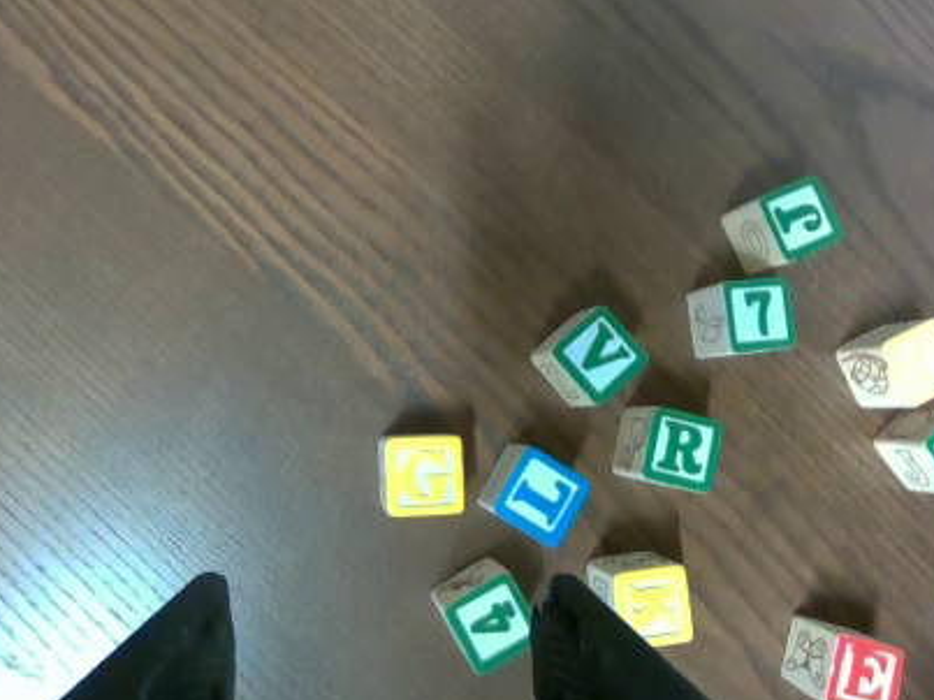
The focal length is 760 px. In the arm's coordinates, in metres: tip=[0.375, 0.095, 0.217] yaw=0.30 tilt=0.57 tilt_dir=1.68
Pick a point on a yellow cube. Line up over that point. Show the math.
Yellow cube: pixel (422, 469)
Spot straight below the gripper: (313, 488)
Gap right in the image ≈ 0.042 m
Gap up in the image ≈ 0.009 m
Image right, in the arm's axes = (cos(yaw), sin(yaw)) = (cos(0.30), sin(0.30)) = (0.955, 0.296)
Image up, in the arm's axes = (-sin(yaw), cos(yaw)) = (-0.296, 0.955)
Move = gap right · image right + gap up · image up = 0.042 · (0.955, 0.296) + 0.009 · (-0.296, 0.955) = (0.037, 0.021) m
Target = tip + move = (0.375, 0.095) + (0.037, 0.021) = (0.412, 0.116) m
Distance to move = √(0.037² + 0.021²) = 0.043 m
Lined up before moving (within 0.02 m)? 0.043 ≥ 0.02, so no
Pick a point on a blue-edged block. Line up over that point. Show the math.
Blue-edged block: pixel (536, 492)
Spot straight below the gripper: (313, 488)
Gap right in the image ≈ 0.086 m
Gap up in the image ≈ 0.001 m
Image right, in the arm's axes = (cos(yaw), sin(yaw)) = (cos(0.30), sin(0.30)) = (0.955, 0.296)
Image up, in the arm's axes = (-sin(yaw), cos(yaw)) = (-0.296, 0.955)
Move = gap right · image right + gap up · image up = 0.086 · (0.955, 0.296) + 0.001 · (-0.296, 0.955) = (0.082, 0.026) m
Target = tip + move = (0.375, 0.095) + (0.082, 0.026) = (0.457, 0.121) m
Distance to move = √(0.082² + 0.026²) = 0.086 m
Lined up before moving (within 0.02 m)? 0.086 ≥ 0.02, so no
